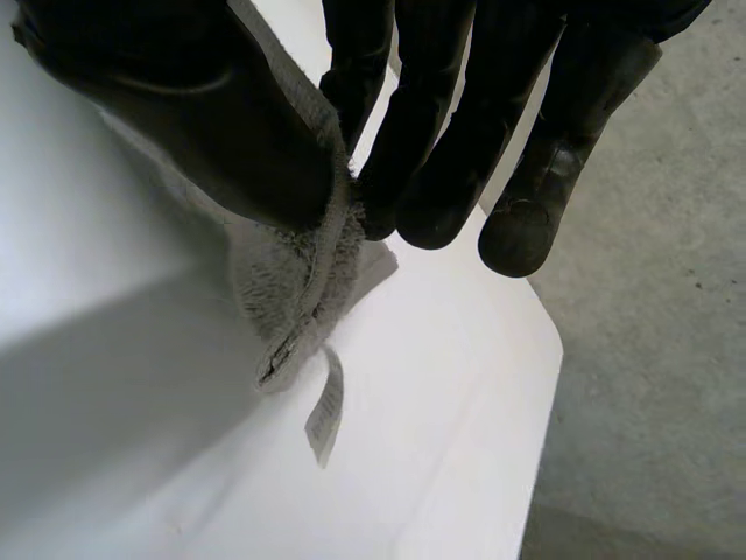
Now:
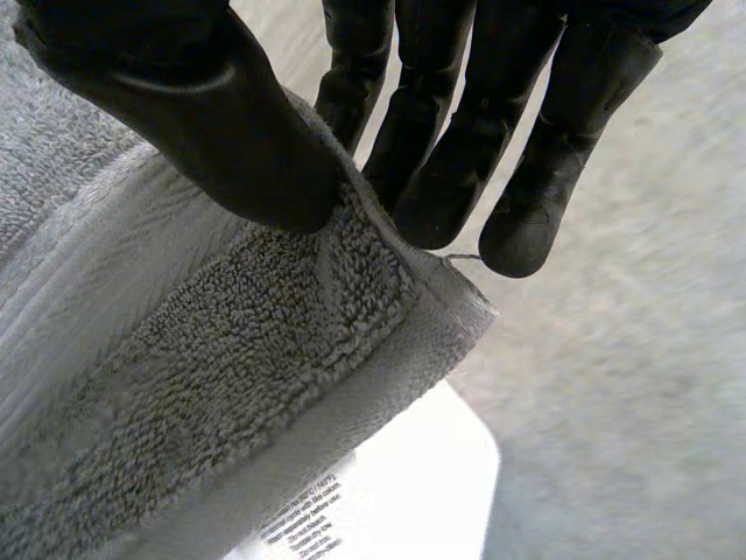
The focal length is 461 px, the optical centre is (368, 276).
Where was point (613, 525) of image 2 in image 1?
[659, 427]
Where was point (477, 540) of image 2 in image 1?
[548, 410]
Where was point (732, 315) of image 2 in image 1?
out of view
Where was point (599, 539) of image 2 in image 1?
[641, 438]
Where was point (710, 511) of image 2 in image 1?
out of view
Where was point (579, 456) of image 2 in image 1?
[643, 360]
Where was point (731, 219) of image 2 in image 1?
out of view
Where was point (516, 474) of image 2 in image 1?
[575, 370]
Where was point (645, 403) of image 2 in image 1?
[725, 316]
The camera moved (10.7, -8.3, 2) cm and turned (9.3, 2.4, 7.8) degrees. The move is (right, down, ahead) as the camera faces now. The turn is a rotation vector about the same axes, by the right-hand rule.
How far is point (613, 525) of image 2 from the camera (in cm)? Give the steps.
In image 1: (659, 427)
Lens distortion: small
With the camera's turn undone = (659, 427) rotated by (-9.3, -2.4, -7.8) degrees = (673, 467)
Parallax in x = 673 - 613 = 60 px
Pixels from centre = 673 - 368 = 305 px
Depth = (focal length × move right - pixels from centre × move ahead) / parallax = (461 × 10.7 - 305 × 2) / 60 = (4932.7 - 610) / 60 = 4322.7 / 60 = 72.0 cm
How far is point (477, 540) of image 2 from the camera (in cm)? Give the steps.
In image 1: (548, 410)
Lens distortion: small
With the camera's turn undone = (548, 410) rotated by (-9.3, -2.4, -7.8) degrees = (558, 466)
Parallax in x = 558 - 477 = 81 px
Pixels from centre = 558 - 368 = 190 px
Depth = (focal length × move right - pixels from centre × move ahead) / parallax = (461 × 10.7 - 190 × 2) / 81 = (4932.7 - 380) / 81 = 4552.7 / 81 = 56.2 cm
